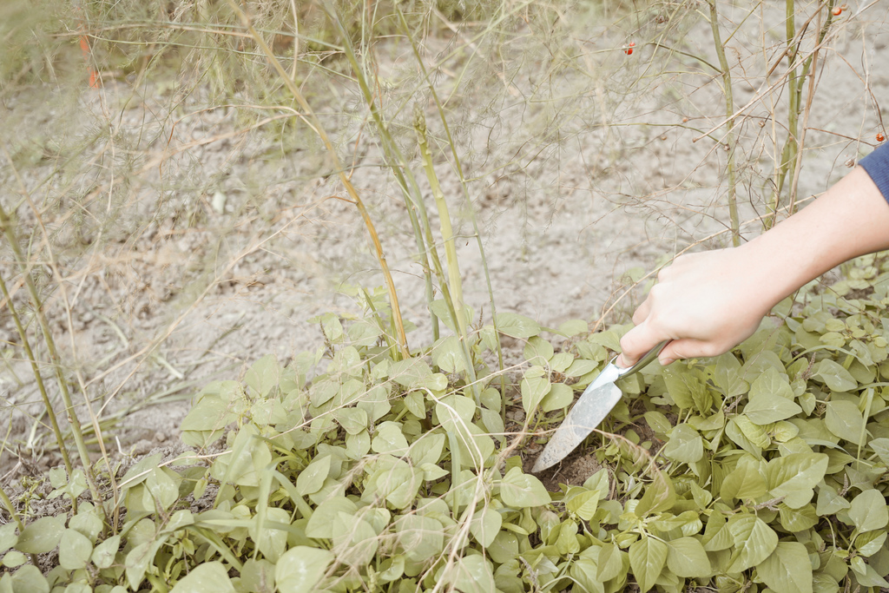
- I need to know which of the metal trowel and the surface at [718, 317] is farther from the camera.
- the metal trowel
- What's the range from the camera to the surface at [726, 369]? No need to be exact.
- 509mm
- Next, the distance between the surface at [718, 317] and the metal trowel at [589, 411]. No need to be exact.
- 127mm
- Based on this photo, what's the distance between the surface at [726, 369] and the surface at [818, 430]? No need to be exact.
- 80mm
- How far is the surface at [372, 440] from where the picture was taken? No need to be exact.
- 480mm
- Distance of the surface at [818, 430] from the lens? No need to be exact.
- 498mm
